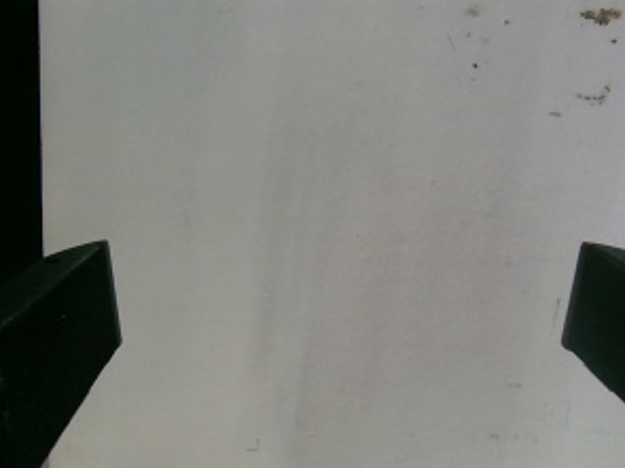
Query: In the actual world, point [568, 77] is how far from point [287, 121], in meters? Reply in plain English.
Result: Point [287, 121] lies at a distance from point [568, 77] of about 0.123 meters.
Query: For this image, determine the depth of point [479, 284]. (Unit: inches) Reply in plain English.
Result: In this image, the depth of point [479, 284] is roughly 8.4 inches.
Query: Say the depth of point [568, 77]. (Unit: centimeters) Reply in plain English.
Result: In camera coordinates, point [568, 77] has a depth of 20.1 centimeters.
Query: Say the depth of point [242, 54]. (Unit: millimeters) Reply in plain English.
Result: In this image, the depth of point [242, 54] is roughly 194 millimeters.
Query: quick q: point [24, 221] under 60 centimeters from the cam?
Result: yes
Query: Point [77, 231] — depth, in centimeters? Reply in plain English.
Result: Looking through the camera, point [77, 231] is about 20.3 centimeters away.
